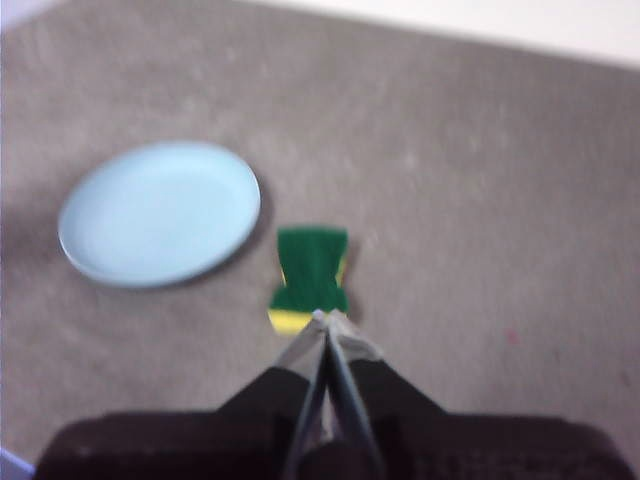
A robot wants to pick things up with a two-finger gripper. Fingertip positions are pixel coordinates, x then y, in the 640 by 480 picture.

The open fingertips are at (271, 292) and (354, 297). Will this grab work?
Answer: Yes

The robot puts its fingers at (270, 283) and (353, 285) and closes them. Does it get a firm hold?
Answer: Yes

